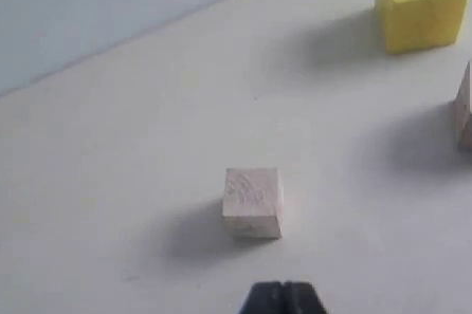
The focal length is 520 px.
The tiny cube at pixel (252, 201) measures 4.1 cm across.
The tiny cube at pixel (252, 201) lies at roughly 36.6 cm from the camera.
